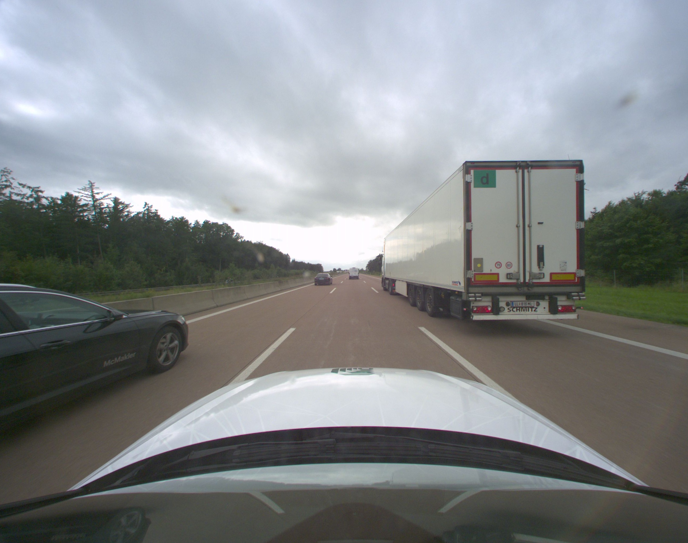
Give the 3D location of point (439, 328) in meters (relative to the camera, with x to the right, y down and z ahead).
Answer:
(2.40, 1.53, 6.78)

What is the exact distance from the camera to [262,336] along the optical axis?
622cm

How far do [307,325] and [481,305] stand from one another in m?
4.51

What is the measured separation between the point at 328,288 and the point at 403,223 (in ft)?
42.4

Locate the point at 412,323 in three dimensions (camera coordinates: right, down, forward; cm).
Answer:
(185, 155, 754)

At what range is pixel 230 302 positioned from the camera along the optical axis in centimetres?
1310

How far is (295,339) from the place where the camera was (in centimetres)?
585

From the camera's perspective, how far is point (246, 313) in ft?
32.3

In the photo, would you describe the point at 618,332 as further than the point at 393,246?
No

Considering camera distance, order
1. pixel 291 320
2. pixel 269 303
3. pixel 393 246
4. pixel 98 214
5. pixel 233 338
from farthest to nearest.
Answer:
1. pixel 98 214
2. pixel 393 246
3. pixel 269 303
4. pixel 291 320
5. pixel 233 338

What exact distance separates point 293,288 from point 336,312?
16761 millimetres

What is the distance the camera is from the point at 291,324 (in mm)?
7606

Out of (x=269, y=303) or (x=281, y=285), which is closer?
(x=269, y=303)

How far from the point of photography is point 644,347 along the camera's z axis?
192 inches

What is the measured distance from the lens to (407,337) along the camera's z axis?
232 inches

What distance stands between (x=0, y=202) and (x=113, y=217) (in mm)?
19263

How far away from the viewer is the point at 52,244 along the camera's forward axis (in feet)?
202

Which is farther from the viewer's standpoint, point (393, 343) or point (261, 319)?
point (261, 319)

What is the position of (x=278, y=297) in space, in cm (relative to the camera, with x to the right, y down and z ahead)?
(-437, 168, 1592)

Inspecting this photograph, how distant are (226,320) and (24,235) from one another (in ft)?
282

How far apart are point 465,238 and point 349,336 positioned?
11.3 ft

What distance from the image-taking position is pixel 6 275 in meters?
30.2

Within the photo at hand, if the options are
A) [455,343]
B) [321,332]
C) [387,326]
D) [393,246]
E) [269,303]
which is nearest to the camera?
[455,343]
